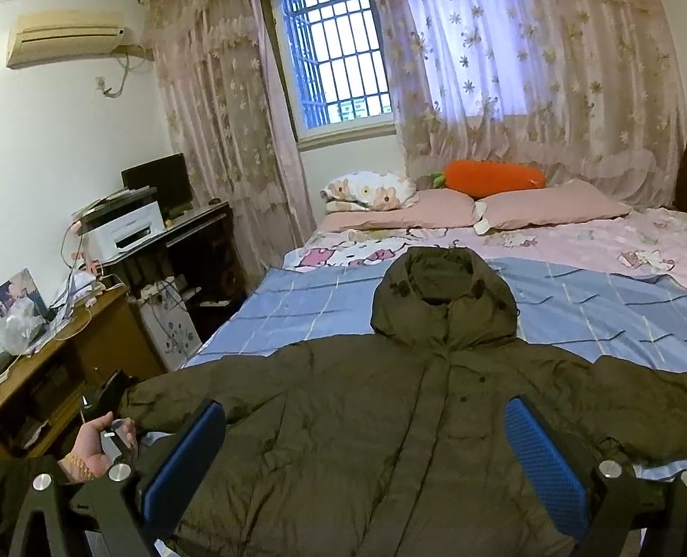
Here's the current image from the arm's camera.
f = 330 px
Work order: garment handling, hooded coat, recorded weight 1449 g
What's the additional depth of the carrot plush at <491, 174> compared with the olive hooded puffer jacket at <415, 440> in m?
About 0.98 metres.
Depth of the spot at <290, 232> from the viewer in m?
Estimated at 1.88 metres.
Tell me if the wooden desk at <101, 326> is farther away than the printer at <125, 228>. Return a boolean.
false
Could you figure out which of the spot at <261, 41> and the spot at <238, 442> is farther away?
It's the spot at <261, 41>.
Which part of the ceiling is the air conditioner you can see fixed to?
None; it's mounted high on the wall.
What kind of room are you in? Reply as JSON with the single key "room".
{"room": "bedroom"}
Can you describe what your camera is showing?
A dark olive hooded jacket is spread out on a bed with a blue cover and pink pillows, with desks and a printer to the left and a barred window behind.
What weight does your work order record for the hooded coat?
1449 g
